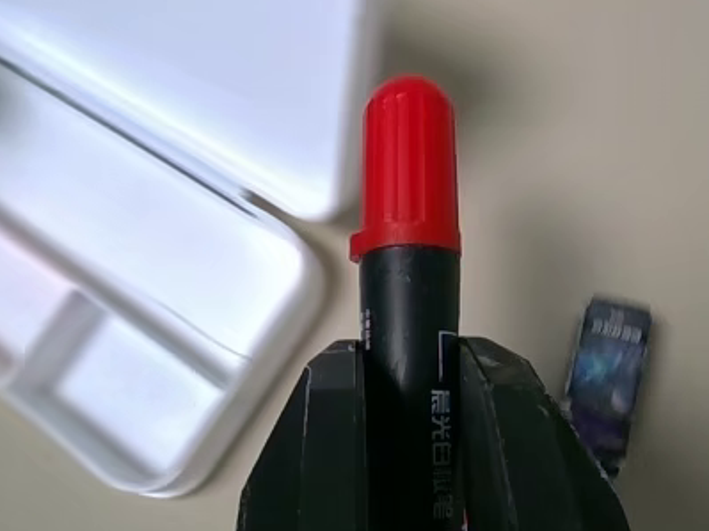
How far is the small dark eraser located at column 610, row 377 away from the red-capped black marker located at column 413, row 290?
9.2 cm.
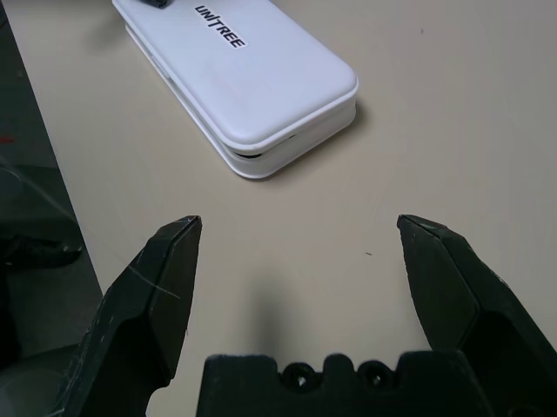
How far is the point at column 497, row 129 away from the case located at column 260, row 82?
13.9 cm.
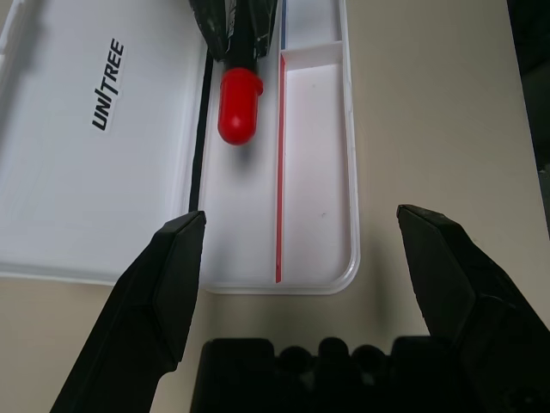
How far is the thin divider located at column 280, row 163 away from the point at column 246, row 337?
9.1 cm.
